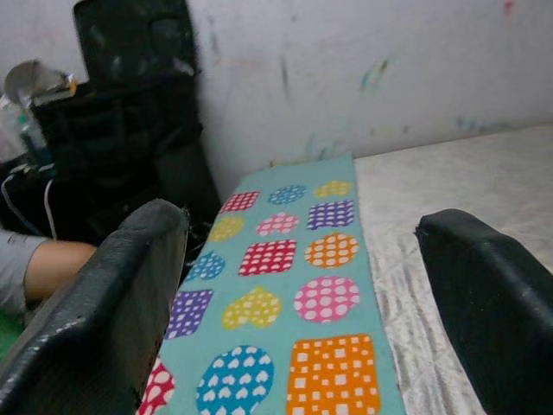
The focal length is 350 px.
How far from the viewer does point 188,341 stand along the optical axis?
0.67m

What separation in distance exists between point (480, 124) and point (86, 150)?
51.48 inches

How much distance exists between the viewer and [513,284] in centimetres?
6.5

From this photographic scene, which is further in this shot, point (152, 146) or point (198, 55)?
point (198, 55)

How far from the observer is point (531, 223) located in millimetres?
723

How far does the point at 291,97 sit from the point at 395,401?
105.7 centimetres

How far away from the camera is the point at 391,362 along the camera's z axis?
51.9 cm

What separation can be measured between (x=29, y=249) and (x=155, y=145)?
417 millimetres

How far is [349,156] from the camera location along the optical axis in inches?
51.49

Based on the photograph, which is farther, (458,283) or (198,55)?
(198,55)

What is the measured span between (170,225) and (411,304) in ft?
2.02

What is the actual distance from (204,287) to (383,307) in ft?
1.33

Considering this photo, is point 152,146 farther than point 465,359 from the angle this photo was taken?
Yes

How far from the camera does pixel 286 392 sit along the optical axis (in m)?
0.52

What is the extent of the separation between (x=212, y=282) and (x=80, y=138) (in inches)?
25.07

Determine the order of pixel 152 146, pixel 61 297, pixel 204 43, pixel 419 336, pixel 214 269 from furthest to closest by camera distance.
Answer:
pixel 204 43, pixel 152 146, pixel 214 269, pixel 419 336, pixel 61 297

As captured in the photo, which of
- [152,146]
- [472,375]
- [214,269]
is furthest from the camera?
[152,146]

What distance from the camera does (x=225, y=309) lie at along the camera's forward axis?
72.2cm

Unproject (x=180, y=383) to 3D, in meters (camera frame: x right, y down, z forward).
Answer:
(-0.166, 0.302, 0.584)

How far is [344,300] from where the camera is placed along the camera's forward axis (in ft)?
2.17

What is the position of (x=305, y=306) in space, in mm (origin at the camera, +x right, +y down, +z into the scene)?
(52, 197, 673)

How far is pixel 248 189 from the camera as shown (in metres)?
1.25

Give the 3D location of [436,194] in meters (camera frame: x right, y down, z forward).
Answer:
(0.420, -0.028, 0.922)
